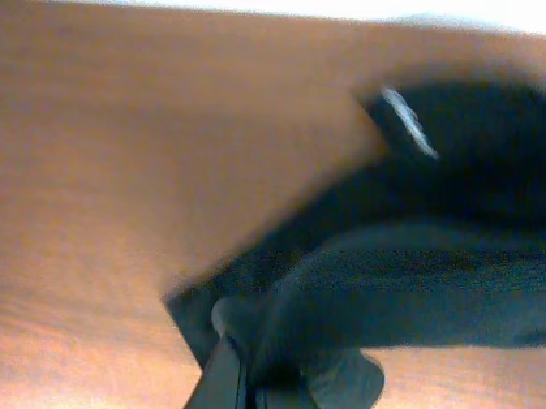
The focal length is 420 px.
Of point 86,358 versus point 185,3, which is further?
point 185,3

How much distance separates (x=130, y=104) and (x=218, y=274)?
0.23 m

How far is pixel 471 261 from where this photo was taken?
41.4cm

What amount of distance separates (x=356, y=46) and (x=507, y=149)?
0.663 feet

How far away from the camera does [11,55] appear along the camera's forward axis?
52.2 centimetres

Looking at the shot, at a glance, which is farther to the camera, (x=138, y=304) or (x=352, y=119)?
(x=352, y=119)

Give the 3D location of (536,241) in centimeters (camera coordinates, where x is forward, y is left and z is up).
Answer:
(41.6, -25.3, -3.6)

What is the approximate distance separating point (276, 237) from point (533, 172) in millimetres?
270

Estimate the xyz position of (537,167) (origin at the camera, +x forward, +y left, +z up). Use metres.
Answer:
(0.439, -0.269, 0.038)

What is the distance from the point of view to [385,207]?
1.461ft

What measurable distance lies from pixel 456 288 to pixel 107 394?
35.7 cm

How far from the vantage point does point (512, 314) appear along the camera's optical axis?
0.41 meters

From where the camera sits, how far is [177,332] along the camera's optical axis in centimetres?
42.7

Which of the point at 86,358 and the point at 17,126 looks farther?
the point at 17,126

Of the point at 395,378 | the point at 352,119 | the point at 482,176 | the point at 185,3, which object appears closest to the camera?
the point at 395,378

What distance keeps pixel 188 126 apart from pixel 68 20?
0.23m

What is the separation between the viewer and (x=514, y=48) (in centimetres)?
48.9

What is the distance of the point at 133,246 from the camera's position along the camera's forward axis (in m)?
0.45

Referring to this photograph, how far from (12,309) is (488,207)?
50.7 centimetres

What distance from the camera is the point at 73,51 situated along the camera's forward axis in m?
0.52

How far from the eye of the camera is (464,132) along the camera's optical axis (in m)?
0.46

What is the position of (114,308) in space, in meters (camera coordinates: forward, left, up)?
(0.436, 0.166, -0.108)

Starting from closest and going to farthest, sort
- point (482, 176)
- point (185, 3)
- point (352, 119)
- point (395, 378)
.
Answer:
point (395, 378), point (482, 176), point (352, 119), point (185, 3)
